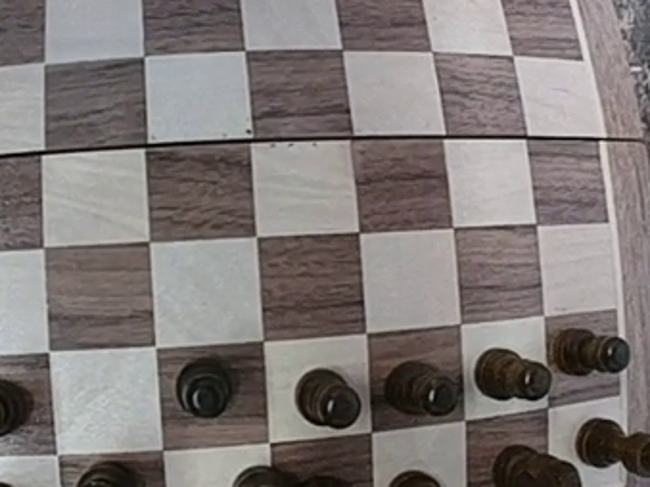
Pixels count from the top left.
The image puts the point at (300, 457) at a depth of 184 millimetres.
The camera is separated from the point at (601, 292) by 212 millimetres.
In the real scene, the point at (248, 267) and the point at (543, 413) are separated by 107 millimetres, point to point.
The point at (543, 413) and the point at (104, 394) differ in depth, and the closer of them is the point at (104, 394).
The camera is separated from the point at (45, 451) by 167 millimetres.
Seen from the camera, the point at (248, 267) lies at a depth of 186 millimetres.
